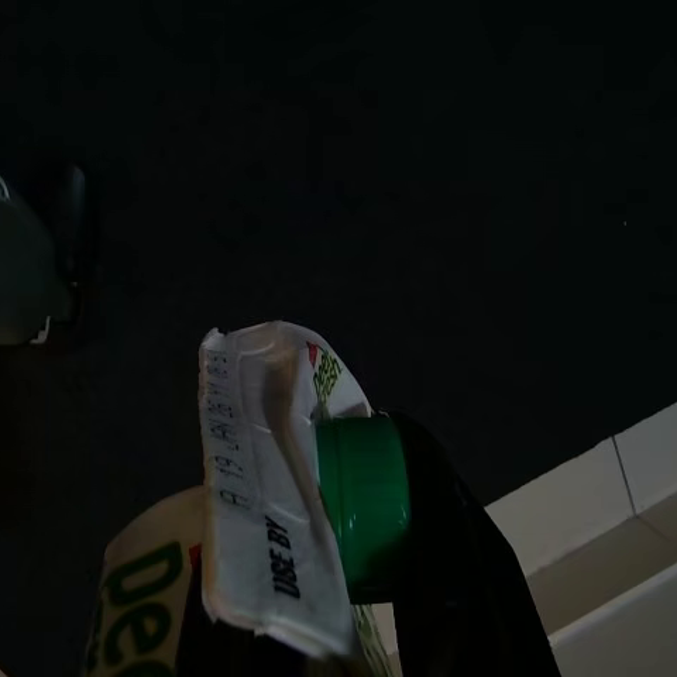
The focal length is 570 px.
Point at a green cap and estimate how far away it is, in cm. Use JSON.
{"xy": [364, 487], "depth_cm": 7.0}
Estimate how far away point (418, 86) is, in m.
0.620
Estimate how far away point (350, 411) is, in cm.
9.1
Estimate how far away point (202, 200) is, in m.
0.607
